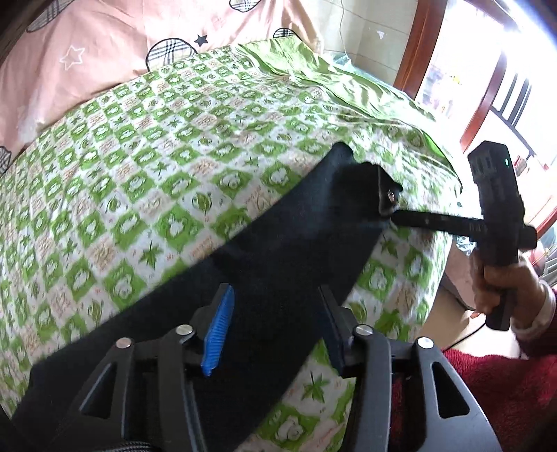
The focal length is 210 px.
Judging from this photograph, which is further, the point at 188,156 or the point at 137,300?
the point at 188,156

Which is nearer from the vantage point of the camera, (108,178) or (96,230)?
(96,230)

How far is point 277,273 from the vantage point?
0.178m

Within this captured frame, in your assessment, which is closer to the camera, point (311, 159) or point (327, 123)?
point (311, 159)

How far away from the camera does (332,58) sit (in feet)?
3.066

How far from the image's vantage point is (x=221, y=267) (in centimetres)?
17.6

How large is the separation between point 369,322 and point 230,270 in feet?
0.437

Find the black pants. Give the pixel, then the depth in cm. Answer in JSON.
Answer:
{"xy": [278, 250], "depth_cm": 18.9}

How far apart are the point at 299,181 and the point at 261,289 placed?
4.99 inches

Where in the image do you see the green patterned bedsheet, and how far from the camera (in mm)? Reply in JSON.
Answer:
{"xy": [146, 181], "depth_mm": 226}

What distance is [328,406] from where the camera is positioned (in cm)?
12.5

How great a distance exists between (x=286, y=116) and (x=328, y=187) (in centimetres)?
18.6

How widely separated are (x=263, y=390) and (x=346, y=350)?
10.1cm

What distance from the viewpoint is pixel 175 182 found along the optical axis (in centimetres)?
23.0

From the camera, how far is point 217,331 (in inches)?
3.25

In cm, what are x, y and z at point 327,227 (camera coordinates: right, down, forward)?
(5.3, -0.5, 20.6)

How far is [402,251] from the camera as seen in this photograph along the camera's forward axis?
204 mm

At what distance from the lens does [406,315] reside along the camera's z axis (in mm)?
174

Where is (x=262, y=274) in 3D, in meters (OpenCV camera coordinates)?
(-0.010, 0.035, 0.176)
